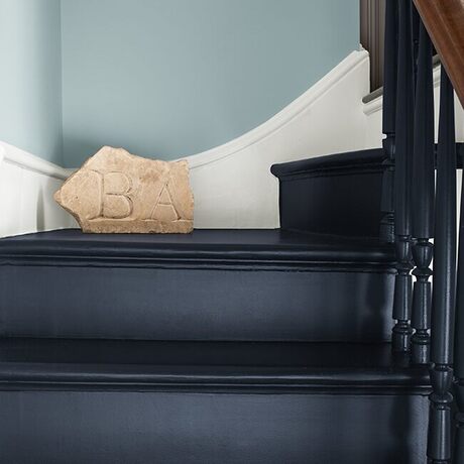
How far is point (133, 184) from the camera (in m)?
1.847
